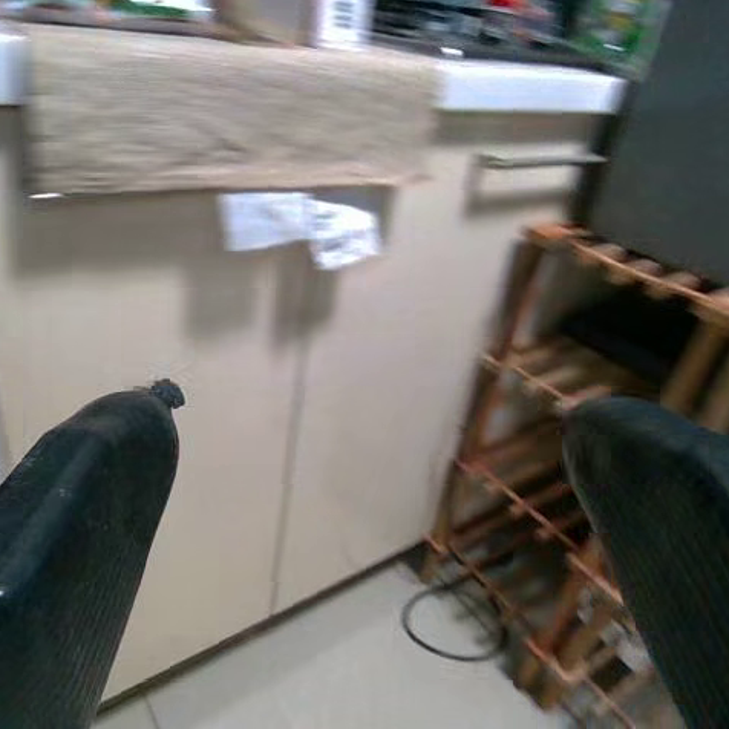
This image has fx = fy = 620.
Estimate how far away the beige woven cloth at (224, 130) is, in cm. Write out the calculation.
True size ~ 9.5 cm
Edge pixels: (222, 189), (229, 44)
Size in the image = sqrt((229 - 222)**2 + (189 - 44)**2) = 145 px
Distance = focal length * true size / size in the image = 620 * 9.5 / 145 = 40.6 cm
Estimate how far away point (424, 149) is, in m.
0.56
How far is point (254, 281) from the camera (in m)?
0.55
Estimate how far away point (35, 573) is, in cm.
5.9
